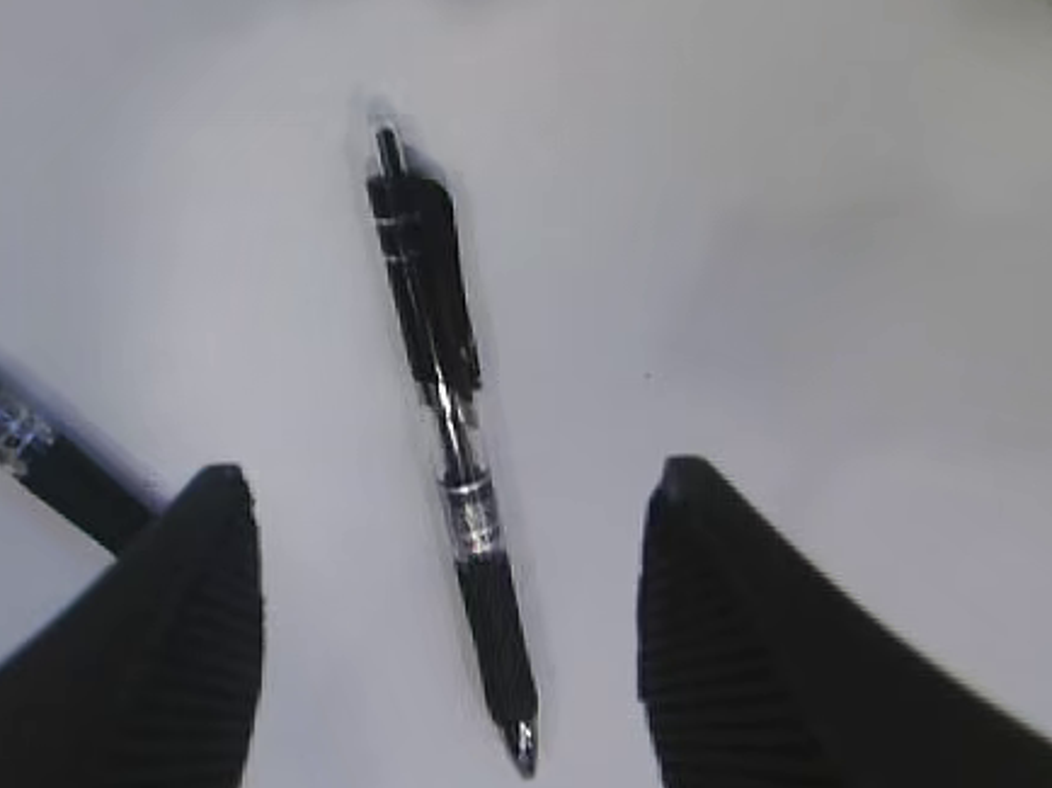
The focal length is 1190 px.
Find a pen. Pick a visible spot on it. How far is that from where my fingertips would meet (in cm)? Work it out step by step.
Where the fingertips would meet: at (446, 495), depth ≈ 12.1 cm
Pen: at (413, 207), depth ≈ 23.5 cm
Ahead = object depth - fingertip depth = 23.5 - 12.1 = 11.4 cm
Right of the fingertips ≈ -0.8 cm
Down from the fingertips ≈ -3.3 cm
Distance = √(ahead² + right² + down²) = √(11.4² + (-0.8)² + (-3.3)²) = 11.9 cm
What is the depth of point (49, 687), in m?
0.08
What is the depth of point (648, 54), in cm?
24.7
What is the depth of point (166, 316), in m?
0.24
